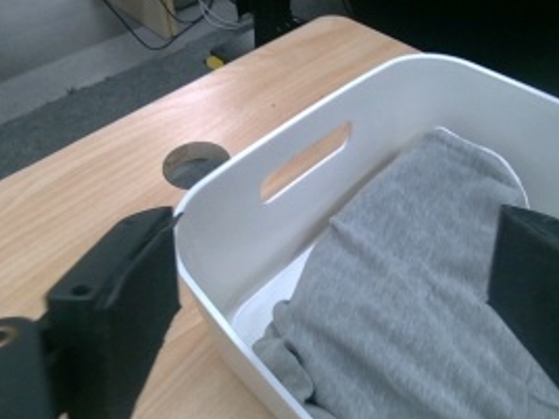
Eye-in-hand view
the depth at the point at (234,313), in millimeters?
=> Roughly 256 mm from the viewpoint.
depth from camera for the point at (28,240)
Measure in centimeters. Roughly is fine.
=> 29 cm from the camera.
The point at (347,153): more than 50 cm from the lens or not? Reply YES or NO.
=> NO
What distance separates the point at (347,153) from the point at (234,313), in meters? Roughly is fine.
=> Roughly 0.11 m.
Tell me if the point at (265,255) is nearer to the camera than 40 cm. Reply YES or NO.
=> YES
